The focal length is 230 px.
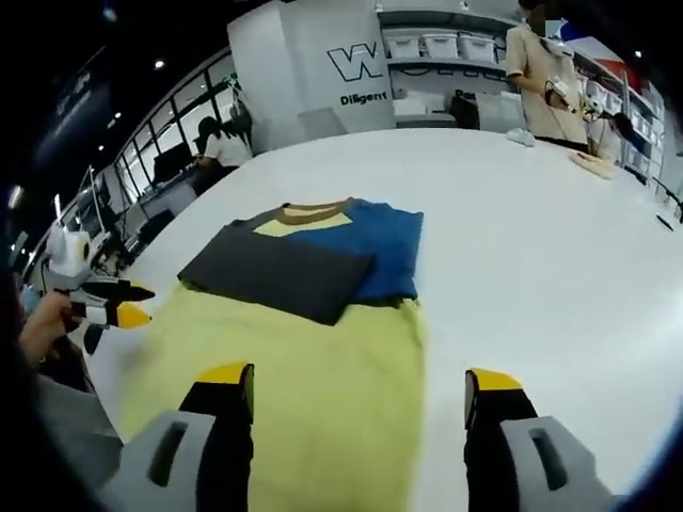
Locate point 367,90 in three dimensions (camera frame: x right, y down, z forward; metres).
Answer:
(0.144, -1.949, 1.903)

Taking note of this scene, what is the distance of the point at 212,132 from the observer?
4.659 feet

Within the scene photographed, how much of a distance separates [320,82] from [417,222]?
102.59 inches

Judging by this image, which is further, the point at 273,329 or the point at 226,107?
the point at 226,107

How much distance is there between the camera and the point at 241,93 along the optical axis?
167.8cm

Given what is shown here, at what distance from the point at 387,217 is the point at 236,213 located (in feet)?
1.103

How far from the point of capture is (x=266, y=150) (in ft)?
5.895

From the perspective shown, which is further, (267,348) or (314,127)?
(314,127)

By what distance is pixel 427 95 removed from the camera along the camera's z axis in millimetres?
1584

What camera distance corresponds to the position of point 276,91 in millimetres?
1744

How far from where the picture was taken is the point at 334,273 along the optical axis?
0.749 feet

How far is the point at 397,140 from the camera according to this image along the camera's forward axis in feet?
2.159

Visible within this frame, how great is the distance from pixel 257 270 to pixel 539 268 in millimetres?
328

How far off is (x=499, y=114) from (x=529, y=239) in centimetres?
179.6

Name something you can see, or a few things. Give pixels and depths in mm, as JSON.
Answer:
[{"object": "shirt", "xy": [310, 352], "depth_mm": 173}]

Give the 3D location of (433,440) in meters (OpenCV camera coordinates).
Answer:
(0.051, 0.111, 0.107)

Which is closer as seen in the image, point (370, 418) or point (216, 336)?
point (370, 418)

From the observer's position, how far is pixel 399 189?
1.183 feet
